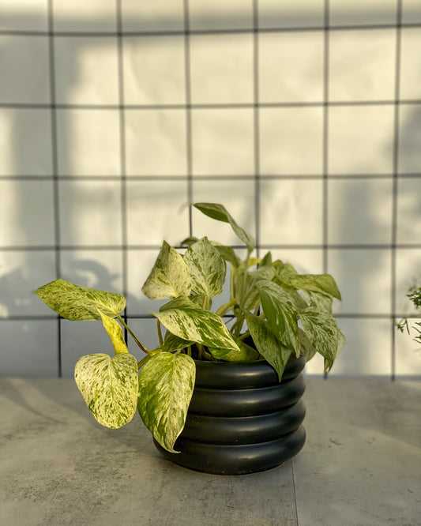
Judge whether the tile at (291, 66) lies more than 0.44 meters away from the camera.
Yep
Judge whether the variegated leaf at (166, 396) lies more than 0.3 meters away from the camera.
Yep
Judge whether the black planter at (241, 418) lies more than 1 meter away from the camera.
Nope
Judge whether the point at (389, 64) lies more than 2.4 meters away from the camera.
Nope
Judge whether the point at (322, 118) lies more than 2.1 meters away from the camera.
Nope
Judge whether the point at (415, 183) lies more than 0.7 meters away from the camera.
Yep
